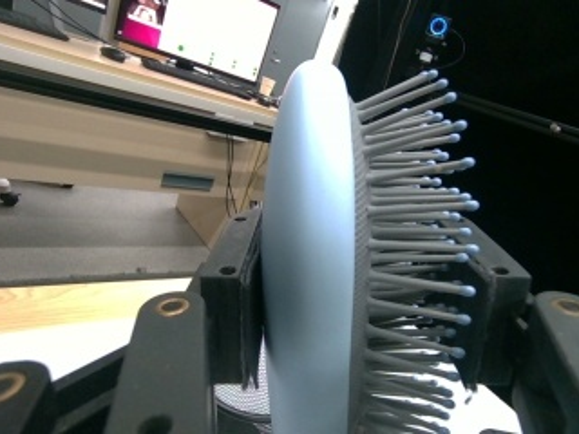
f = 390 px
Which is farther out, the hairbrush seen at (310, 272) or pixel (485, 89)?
pixel (485, 89)
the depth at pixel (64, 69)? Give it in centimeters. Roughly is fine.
114 centimeters
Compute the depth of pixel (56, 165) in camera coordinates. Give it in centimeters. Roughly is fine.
130 centimeters
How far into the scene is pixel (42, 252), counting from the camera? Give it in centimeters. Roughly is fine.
148 centimeters
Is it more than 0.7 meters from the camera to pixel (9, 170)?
yep
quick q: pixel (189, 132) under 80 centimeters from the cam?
nope
